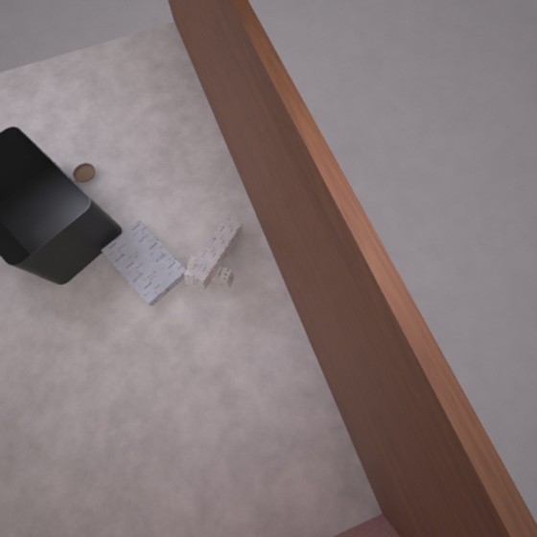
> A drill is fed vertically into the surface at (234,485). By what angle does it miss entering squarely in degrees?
0
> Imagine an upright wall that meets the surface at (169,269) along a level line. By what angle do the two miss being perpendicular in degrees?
0
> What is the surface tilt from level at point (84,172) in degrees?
2
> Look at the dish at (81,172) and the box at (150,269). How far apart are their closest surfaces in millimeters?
227
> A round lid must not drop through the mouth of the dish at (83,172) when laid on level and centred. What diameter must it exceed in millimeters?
63
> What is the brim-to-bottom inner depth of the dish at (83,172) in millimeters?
8
